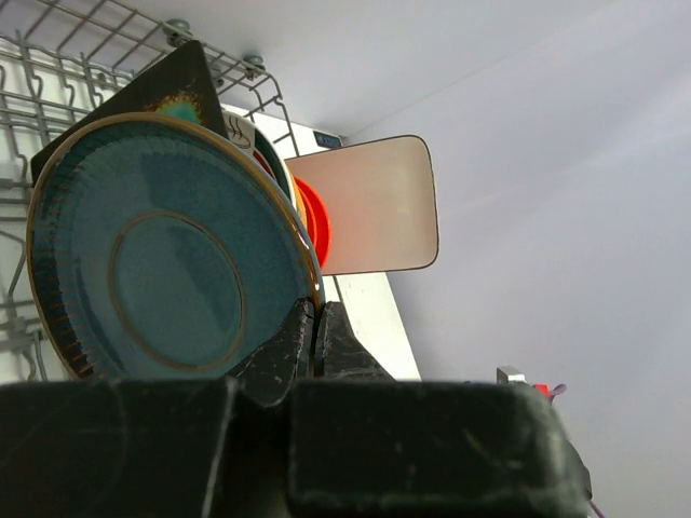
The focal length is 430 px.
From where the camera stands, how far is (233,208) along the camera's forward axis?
6.15 inches

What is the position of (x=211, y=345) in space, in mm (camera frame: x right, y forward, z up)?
(-53, 178, -35)

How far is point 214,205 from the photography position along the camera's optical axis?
6.24 inches

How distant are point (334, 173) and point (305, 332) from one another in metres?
0.430

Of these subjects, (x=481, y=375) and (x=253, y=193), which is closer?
(x=253, y=193)

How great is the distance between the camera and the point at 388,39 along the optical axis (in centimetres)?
62.7

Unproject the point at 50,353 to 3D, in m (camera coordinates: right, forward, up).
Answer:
(-0.231, 0.337, -0.073)

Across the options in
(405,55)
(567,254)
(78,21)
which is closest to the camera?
(78,21)

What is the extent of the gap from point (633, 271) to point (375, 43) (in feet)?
1.955

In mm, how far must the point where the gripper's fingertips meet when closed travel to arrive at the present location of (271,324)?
25

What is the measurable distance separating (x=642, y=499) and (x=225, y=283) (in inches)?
38.34

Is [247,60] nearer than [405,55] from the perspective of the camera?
Yes

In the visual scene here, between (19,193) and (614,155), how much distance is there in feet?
2.833

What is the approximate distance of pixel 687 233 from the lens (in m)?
0.706

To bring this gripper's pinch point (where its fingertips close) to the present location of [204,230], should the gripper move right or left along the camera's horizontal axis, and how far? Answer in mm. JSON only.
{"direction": "left", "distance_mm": 46}

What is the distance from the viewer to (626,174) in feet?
2.419

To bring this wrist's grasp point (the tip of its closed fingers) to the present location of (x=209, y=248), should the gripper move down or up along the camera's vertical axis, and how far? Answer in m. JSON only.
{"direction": "up", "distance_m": 0.022}

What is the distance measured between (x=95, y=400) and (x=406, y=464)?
0.080ft

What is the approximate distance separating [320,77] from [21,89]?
16.28 inches

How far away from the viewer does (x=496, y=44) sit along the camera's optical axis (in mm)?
752

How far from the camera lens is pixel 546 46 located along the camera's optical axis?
30.35 inches

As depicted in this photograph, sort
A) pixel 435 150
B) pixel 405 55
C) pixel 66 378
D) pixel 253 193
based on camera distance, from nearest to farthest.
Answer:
pixel 253 193
pixel 66 378
pixel 405 55
pixel 435 150

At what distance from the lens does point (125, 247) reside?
180mm

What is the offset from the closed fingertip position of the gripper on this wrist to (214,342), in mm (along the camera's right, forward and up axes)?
(-46, 27, -16)

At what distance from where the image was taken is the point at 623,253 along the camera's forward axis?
0.754m

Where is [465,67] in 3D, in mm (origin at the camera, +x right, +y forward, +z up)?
(246, 807, 375)
